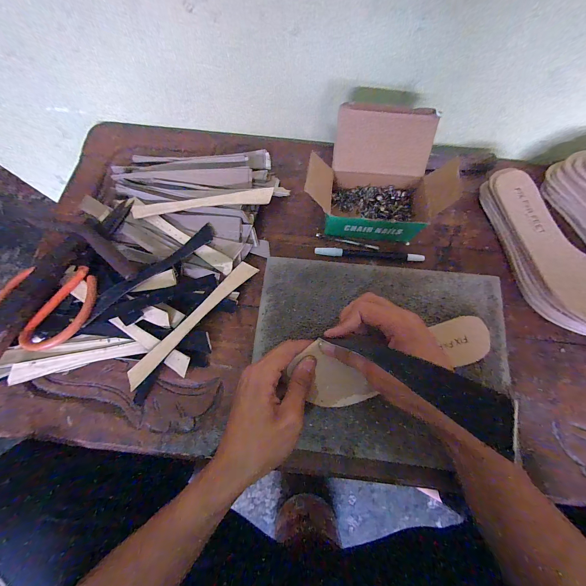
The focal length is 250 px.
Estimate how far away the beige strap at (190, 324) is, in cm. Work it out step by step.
Edges: (128, 382), (251, 265)
True size across the line of sight ≈ 20.1 cm
Apparent size = sqrt((251 - 128)^2 + (382 - 265)^2) = 170 px
Distance from the camera = focal length * true size / apparent size = 250 * 20.1 / 170 = 29.6 cm
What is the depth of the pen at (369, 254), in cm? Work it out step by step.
Edges: (313, 251), (425, 258)
True size across the line of sight ≈ 15.2 cm
Apparent size = sqrt((425 - 313)^2 + (258 - 251)^2) = 112 px
Distance from the camera = focal length * true size / apparent size = 250 * 15.2 / 112 = 33.9 cm
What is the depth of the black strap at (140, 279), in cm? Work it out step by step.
Edges: (86, 321), (213, 228)
True size across the line of sight ≈ 19.1 cm
Apparent size = sqrt((213 - 86)^2 + (321 - 228)^2) = 157 px
Distance from the camera = focal length * true size / apparent size = 250 * 19.1 / 157 = 30.4 cm
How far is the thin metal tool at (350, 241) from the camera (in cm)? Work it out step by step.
Edges: (315, 234), (379, 248)
True size across the line of sight ≈ 9.1 cm
Apparent size = sqrt((379 - 315)^2 + (248 - 234)^2) = 66 px
Distance from the camera = focal length * true size / apparent size = 250 * 9.1 / 66 = 34.5 cm
